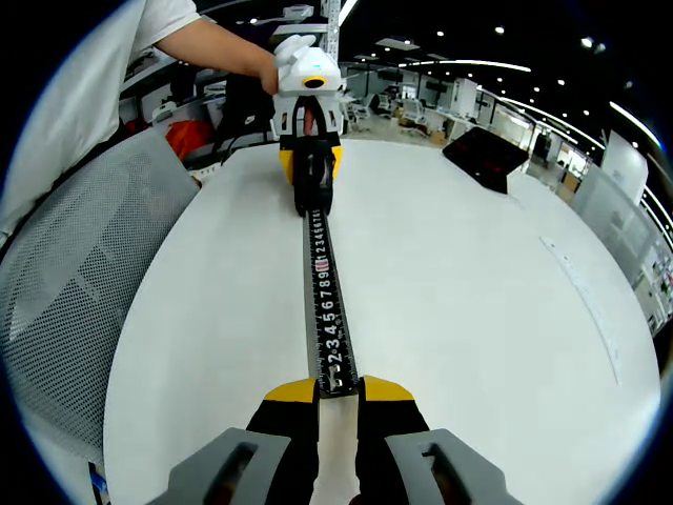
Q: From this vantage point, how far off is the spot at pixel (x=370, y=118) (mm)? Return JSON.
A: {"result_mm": 4201}
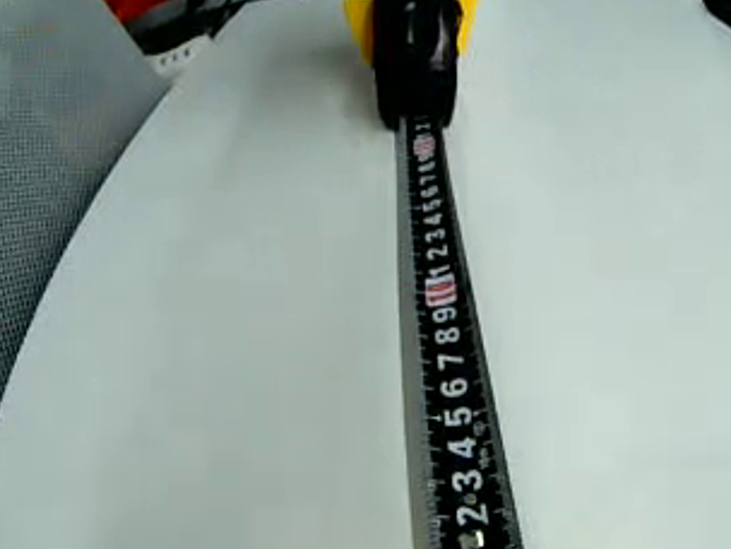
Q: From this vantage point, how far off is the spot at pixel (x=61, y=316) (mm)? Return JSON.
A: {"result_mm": 215}
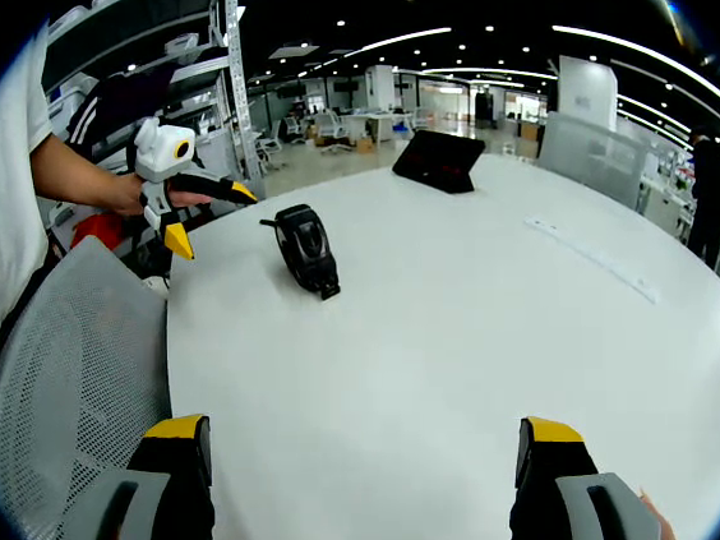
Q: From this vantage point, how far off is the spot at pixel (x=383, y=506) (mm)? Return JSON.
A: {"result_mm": 119}
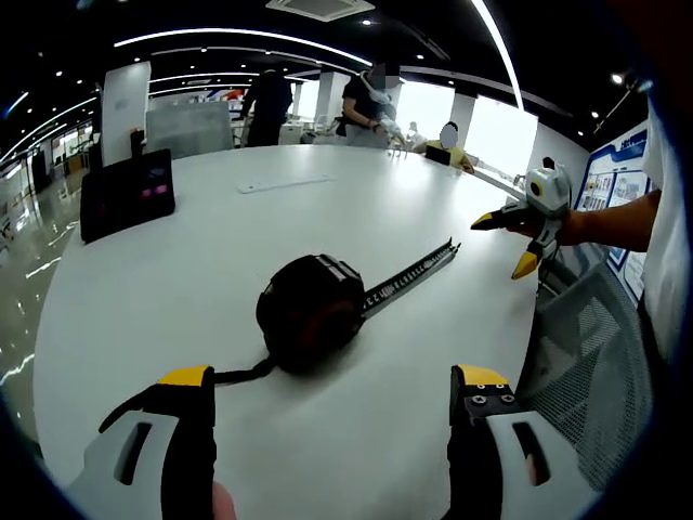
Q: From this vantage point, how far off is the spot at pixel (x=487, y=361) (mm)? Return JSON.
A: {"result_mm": 207}
